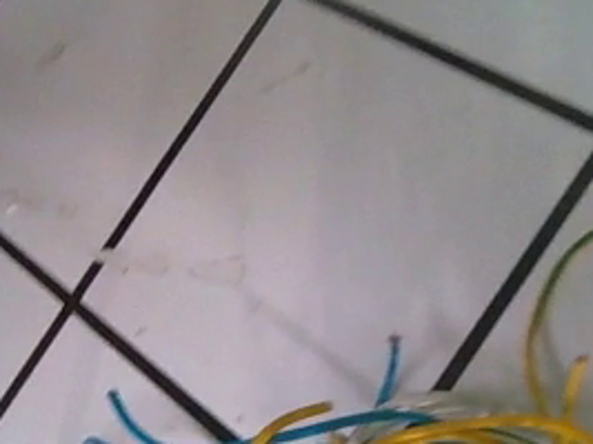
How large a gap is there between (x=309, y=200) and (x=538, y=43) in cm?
6.3

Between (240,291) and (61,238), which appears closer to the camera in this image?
(240,291)

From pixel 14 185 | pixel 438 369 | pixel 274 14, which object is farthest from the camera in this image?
pixel 14 185

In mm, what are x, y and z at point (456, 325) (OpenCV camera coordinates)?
(33, 21, 179)

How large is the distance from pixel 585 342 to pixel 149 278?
110mm

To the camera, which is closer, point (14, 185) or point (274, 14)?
point (274, 14)

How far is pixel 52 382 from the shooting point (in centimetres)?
22.8

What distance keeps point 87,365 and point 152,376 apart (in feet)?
0.068

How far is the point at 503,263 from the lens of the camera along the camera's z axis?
0.588ft

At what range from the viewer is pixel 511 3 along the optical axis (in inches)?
7.94

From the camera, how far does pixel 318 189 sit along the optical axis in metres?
0.209

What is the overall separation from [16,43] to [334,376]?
0.518 ft

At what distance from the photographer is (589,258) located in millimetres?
170

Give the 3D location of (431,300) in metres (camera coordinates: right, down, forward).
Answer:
(0.029, 0.017, 0.184)

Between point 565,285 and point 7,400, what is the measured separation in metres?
0.148

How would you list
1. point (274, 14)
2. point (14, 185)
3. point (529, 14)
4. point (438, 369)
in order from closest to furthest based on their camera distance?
1. point (438, 369)
2. point (529, 14)
3. point (274, 14)
4. point (14, 185)

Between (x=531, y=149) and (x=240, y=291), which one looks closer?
(x=531, y=149)

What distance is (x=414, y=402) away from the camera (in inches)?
6.94

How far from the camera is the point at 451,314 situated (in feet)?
0.592

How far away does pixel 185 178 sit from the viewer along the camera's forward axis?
0.231 metres

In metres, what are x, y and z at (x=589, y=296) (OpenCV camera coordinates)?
(0.058, 0.014, 0.167)

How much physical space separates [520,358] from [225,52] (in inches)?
4.63

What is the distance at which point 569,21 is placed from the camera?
193 millimetres
